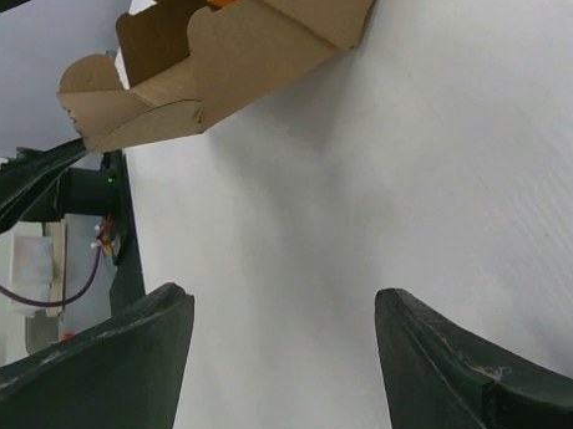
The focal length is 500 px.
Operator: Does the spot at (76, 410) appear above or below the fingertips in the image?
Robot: Below
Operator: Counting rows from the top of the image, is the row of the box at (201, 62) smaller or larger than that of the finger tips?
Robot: Smaller
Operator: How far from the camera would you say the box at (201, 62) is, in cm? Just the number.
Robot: 22.7
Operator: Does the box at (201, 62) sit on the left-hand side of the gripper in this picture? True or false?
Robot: True
